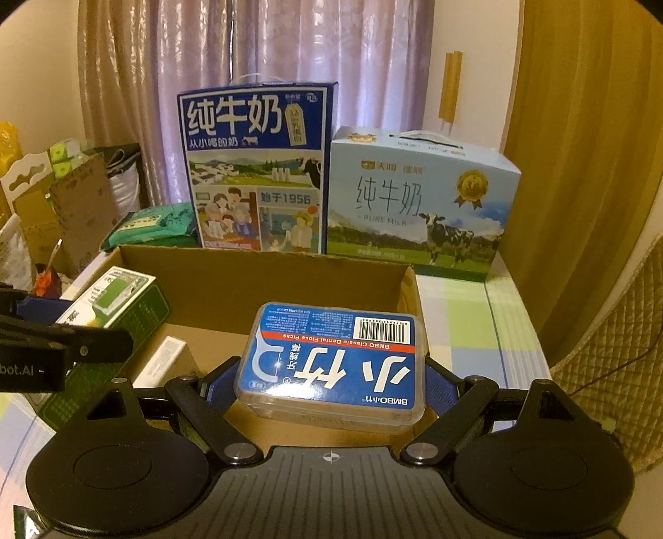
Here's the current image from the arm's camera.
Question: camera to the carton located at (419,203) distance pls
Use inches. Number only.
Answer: 16.3

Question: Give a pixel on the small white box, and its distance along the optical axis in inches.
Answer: (160,361), 10.1 inches

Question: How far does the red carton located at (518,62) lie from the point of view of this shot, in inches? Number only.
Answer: no red carton in view

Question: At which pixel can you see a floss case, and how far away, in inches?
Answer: (336,365), 4.7 inches

